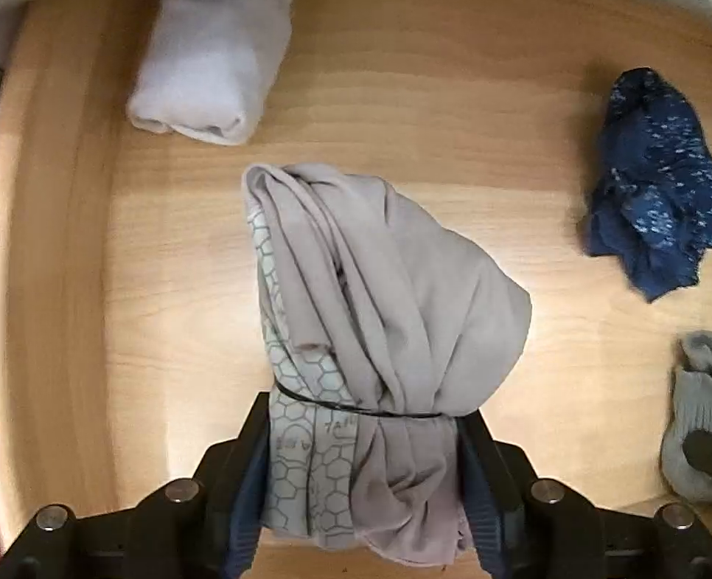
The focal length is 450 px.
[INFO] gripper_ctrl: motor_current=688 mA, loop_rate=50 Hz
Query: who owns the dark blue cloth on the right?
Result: Can't tell from the photo.
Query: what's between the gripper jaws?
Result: The bundle of taupe fabric with the hexagon-patterned strip is between the jaws.
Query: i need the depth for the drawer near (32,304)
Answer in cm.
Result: Approx. 12.4 centimeters
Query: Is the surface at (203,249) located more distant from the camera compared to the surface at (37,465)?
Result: Yes
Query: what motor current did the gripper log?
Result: The logged motor current is 688 mA.
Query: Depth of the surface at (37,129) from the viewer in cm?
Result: Approx. 11.8 centimeters
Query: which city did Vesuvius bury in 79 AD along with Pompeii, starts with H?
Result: That was Herculaneum.
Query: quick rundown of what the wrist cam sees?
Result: A black two-jaw gripper is at a bundle of taupe fabric with a hexagon-patterned strip and a thin black band around it. It's over a light wood surface with a raised edge on the left, like a drawer or tray. A rolled white cloth, a speckled navy cloth and a grey knit item lie around it.
